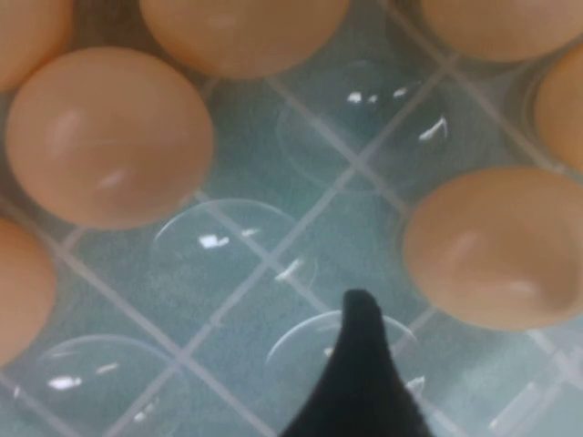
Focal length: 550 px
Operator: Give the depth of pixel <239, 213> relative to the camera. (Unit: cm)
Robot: 17.1 cm
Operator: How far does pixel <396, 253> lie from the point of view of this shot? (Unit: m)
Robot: 0.174 m
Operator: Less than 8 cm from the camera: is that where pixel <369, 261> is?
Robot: no
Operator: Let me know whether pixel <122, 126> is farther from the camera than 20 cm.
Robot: no
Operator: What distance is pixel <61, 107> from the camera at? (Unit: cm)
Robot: 12.9 cm
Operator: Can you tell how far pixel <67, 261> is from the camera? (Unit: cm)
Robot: 16.9 cm
